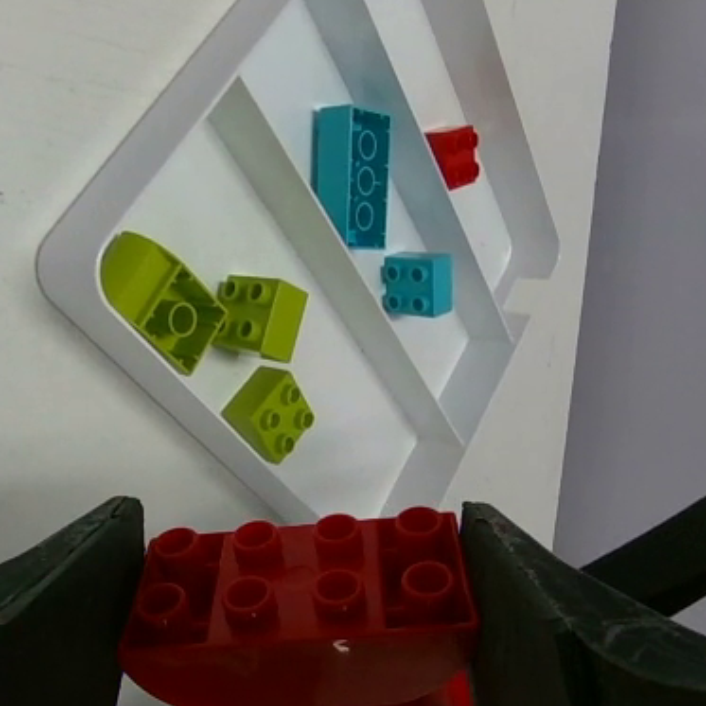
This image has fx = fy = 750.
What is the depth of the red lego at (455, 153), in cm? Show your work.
Actual size ≈ 3.0 cm
Edges: (450, 130), (462, 185)
Size in pixels = √((462 - 450)² + (185 - 130)²) = 56 px
Depth = focal length × actual size / size in pixels = 750 × 3.0 / 56 = 40.2 cm
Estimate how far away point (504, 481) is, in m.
0.588
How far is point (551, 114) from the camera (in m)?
0.535
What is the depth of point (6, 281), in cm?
25.2
